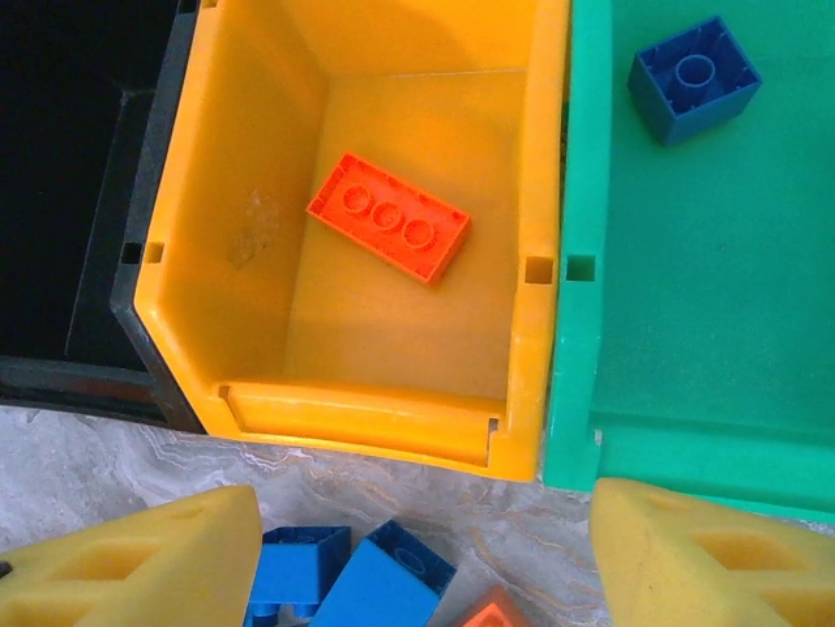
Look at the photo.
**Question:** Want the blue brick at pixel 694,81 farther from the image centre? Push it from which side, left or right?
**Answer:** Left.

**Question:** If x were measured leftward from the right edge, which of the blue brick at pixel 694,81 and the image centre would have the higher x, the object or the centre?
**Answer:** The centre.

